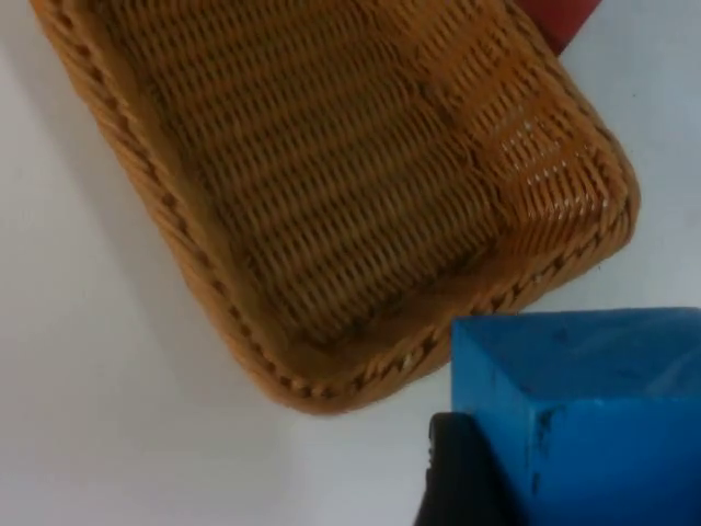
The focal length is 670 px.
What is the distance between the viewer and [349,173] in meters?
0.331

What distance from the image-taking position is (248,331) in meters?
0.243

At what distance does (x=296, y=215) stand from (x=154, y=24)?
12.0cm

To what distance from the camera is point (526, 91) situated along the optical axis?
0.319m

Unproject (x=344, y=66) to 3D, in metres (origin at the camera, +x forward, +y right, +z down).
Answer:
(0.353, -0.006, -0.110)

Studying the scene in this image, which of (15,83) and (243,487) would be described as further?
(15,83)

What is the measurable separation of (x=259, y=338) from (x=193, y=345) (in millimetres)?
71

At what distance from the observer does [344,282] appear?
1.019ft

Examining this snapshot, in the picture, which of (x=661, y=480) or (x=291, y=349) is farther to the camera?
(x=291, y=349)

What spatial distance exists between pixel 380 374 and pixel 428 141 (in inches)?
5.94

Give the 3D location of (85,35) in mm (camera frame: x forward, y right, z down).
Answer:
(267, -106, -94)

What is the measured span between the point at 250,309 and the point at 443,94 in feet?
0.568

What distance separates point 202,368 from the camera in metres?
0.296

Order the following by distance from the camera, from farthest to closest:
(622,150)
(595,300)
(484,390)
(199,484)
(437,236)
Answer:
(595,300) > (437,236) > (622,150) > (199,484) > (484,390)

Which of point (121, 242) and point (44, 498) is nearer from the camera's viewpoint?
point (44, 498)

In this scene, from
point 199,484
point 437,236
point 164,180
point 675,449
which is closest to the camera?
point 675,449

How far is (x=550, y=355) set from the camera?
103 millimetres

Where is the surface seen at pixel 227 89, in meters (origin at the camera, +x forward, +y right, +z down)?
(0.333, -0.063, -0.092)

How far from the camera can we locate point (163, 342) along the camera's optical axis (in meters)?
0.296

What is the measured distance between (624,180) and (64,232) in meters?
0.250

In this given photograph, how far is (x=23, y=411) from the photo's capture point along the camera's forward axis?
0.275 m

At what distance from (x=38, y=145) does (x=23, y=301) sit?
7.6cm

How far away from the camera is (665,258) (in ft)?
1.214
